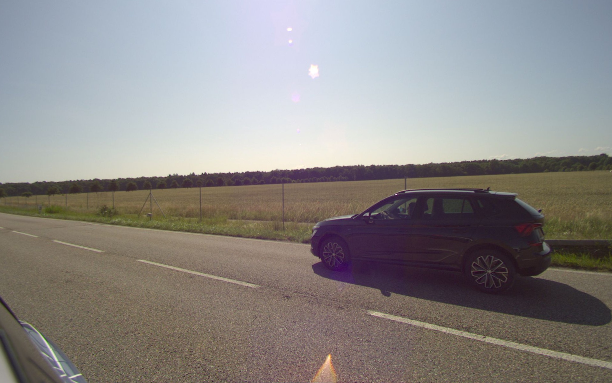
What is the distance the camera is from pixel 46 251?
1049 centimetres

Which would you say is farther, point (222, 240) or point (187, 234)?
point (187, 234)

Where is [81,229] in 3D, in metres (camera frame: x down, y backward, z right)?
(2.19, -18.15, -12.57)

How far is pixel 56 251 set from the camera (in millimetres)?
10535

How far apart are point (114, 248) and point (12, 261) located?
2565 mm

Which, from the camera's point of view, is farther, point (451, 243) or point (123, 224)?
point (123, 224)

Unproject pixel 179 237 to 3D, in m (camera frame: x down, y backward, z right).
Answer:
(1.91, -13.37, -5.12)

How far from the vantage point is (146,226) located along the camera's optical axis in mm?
16886

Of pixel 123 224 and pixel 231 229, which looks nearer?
pixel 231 229

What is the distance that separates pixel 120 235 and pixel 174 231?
9.44 feet

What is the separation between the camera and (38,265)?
828cm

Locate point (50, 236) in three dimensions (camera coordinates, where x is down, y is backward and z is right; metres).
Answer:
(2.17, -15.64, -12.33)

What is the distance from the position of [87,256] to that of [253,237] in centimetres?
497

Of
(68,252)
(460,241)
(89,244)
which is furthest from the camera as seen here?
(89,244)

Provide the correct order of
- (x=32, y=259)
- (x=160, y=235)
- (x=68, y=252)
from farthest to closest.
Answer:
(x=160, y=235), (x=68, y=252), (x=32, y=259)

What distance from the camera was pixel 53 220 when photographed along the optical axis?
25.7 m

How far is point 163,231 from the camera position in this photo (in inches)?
576

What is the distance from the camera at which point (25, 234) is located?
16.3m

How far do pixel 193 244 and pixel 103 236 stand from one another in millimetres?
6095

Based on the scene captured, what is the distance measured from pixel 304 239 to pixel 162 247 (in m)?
4.85

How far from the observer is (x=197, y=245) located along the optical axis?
10.9 meters

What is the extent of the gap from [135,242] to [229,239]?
12.8 feet

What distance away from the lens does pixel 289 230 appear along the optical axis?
12.8 meters
